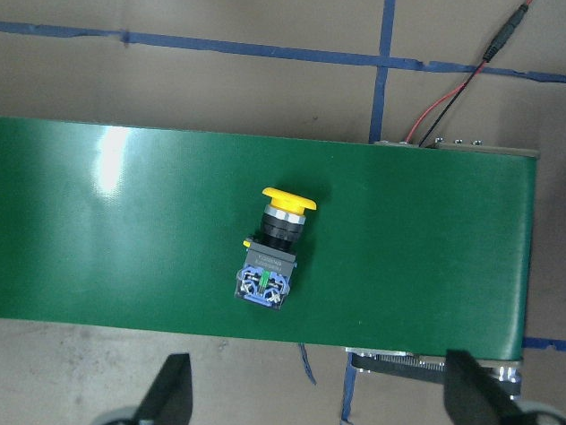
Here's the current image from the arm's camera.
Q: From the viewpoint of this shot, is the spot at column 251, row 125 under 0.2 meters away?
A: no
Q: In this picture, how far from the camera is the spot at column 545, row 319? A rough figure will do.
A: It's about 0.38 meters away.
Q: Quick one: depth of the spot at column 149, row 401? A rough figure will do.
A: I'd estimate 0.11 meters.
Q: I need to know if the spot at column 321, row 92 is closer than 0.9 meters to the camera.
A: yes
